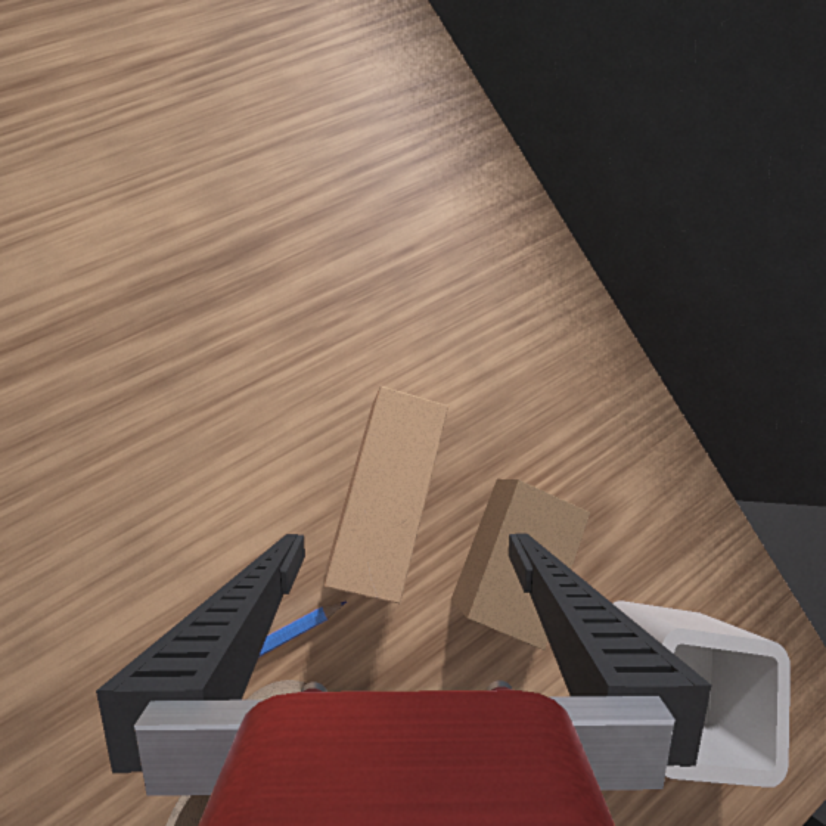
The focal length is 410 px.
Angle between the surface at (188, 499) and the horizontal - 0 degrees
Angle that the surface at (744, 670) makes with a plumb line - 0 degrees
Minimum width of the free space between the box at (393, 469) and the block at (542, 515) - 1.9 inches
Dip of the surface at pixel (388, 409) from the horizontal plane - 0 degrees
